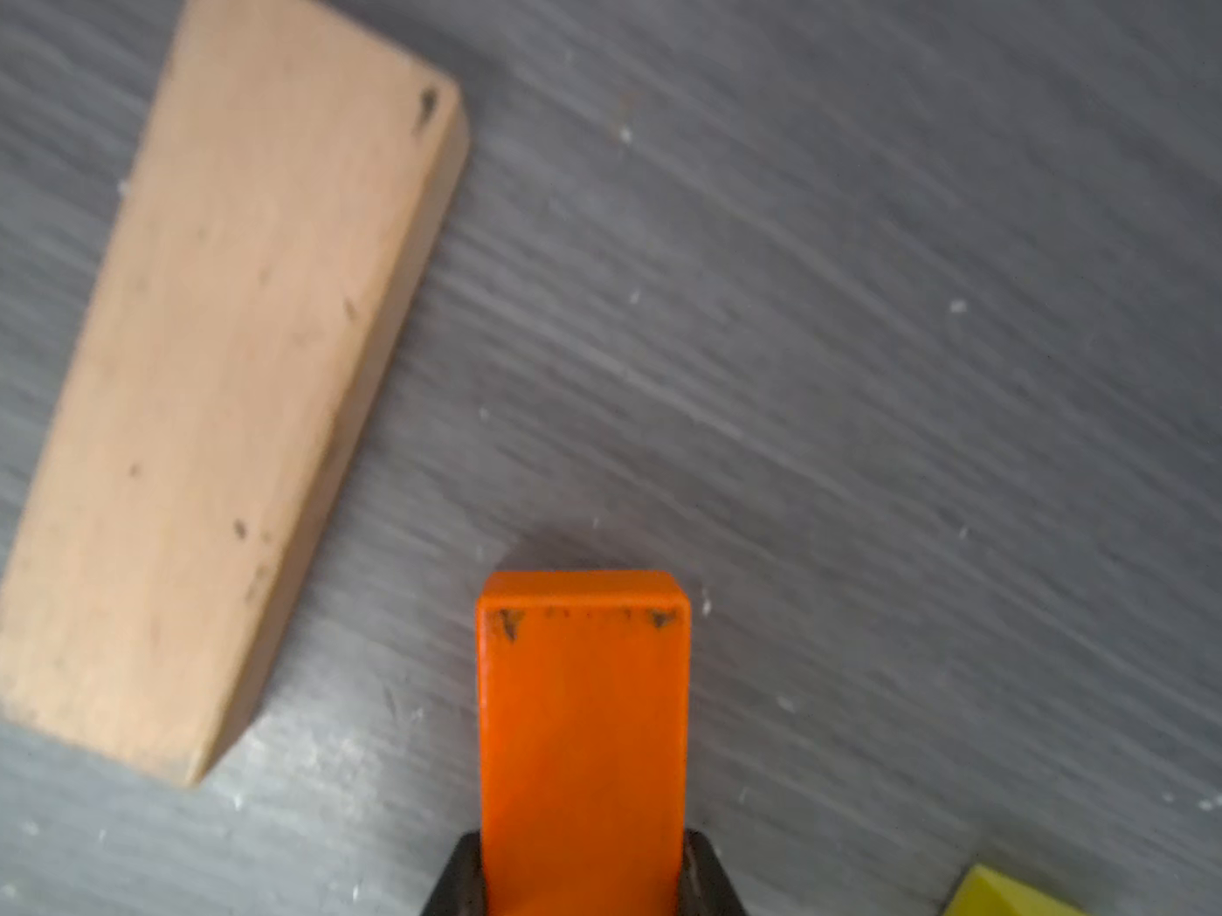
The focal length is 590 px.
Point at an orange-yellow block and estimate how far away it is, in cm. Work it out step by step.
Location: (580, 636)
Edges: (482, 808), (683, 808)
Apparent size = 683 - 482 = 201 px
Real size ~ 2.7 cm
Distance = focal length * real size / apparent size = 590 * 2.7 / 201 = 7.9 cm
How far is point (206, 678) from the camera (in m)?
0.077
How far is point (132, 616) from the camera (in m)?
0.075
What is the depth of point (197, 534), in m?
0.074
